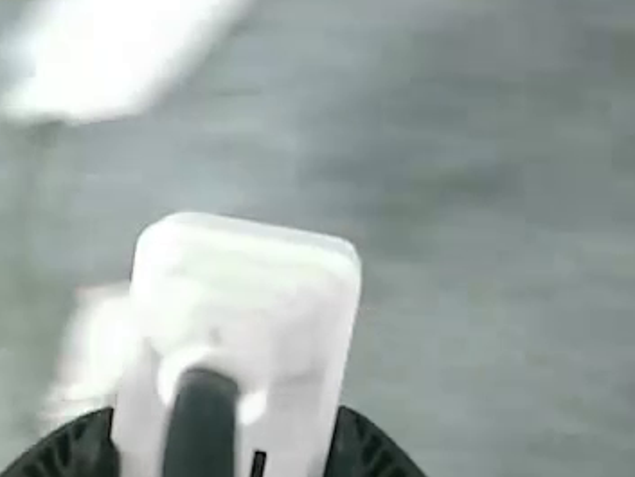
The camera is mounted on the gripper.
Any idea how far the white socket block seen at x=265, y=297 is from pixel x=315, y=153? roughly 104 mm
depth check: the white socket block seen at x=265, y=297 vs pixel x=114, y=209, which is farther pixel x=114, y=209
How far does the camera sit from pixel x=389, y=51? roughly 209 mm
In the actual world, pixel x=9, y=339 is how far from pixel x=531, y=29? roughly 155 mm
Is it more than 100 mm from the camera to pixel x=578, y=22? yes
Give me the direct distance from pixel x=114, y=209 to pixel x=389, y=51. roughly 80 mm
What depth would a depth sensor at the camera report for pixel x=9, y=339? roughly 210 mm
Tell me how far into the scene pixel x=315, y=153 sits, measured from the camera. roughly 210 mm
